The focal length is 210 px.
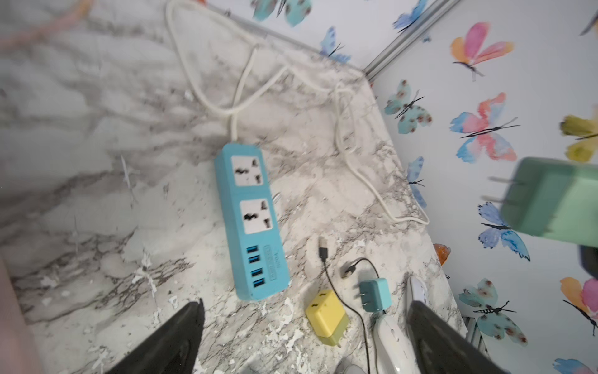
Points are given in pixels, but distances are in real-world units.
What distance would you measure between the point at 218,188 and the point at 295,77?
0.899 feet

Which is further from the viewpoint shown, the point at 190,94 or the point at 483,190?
the point at 483,190

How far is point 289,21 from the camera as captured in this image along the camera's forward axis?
16.52 inches

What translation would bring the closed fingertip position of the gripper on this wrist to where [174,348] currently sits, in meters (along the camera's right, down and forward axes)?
(-0.045, 0.001, -0.022)

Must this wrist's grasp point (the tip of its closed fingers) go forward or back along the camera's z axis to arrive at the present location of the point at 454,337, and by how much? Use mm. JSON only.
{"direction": "back", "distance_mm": 25}

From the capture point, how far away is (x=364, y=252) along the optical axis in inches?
14.65

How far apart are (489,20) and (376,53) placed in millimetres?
250

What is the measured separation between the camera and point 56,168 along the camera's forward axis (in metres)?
0.168

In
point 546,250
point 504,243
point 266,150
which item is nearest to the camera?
point 266,150

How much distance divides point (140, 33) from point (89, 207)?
19.8 centimetres

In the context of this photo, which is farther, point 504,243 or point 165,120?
point 504,243

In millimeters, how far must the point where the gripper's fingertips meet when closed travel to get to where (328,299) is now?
188

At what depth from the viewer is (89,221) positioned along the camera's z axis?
170 millimetres

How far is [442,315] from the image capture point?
0.478 m

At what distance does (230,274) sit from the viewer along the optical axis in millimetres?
226

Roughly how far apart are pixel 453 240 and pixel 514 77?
0.391 m

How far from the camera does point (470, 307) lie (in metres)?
0.586

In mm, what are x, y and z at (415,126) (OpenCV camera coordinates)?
(334, -177, 618)

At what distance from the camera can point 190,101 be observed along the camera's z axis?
0.256m

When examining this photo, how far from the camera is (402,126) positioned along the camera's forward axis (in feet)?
2.109

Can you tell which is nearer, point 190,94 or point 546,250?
point 190,94

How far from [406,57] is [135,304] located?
2.507ft

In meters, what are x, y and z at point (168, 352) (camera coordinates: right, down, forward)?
(-0.045, 0.051, 0.070)

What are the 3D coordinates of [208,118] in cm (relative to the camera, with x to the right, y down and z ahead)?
(-11.8, -8.6, 26.5)

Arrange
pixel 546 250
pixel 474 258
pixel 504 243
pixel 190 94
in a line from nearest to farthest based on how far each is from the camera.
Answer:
pixel 190 94
pixel 546 250
pixel 504 243
pixel 474 258

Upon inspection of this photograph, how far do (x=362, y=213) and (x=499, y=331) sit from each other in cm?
52.0

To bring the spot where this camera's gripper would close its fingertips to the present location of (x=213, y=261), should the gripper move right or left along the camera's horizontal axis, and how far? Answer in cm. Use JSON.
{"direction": "left", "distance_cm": 9.3}
